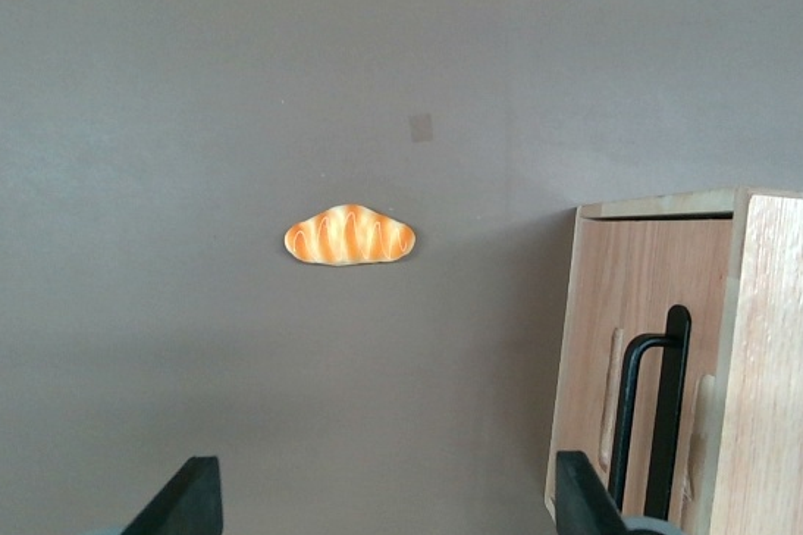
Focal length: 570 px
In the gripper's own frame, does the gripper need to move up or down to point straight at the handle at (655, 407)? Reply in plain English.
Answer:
In the end effector's frame, the vertical direction toward the handle at (655, 407) is down.
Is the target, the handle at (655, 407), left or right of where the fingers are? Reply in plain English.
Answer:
Horizontally, the handle at (655, 407) is offset from the gripper to the right.
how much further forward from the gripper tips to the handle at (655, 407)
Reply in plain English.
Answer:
To be level with the handle at (655, 407), the gripper must still advance 9.0 inches.
